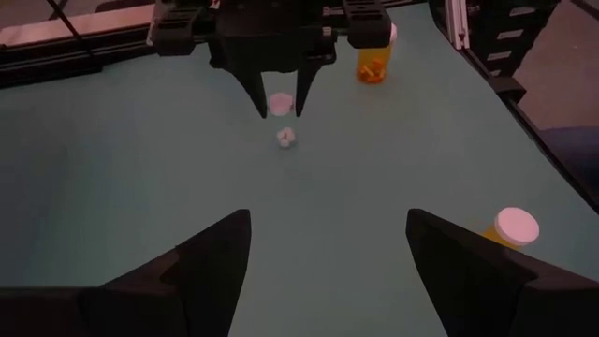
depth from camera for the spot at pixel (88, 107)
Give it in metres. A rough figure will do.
The depth is 0.41 metres.
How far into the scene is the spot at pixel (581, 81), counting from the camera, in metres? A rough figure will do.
That's 1.33 metres.
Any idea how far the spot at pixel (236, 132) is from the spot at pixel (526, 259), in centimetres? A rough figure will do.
Around 33 centimetres.
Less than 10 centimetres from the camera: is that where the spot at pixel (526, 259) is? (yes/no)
yes
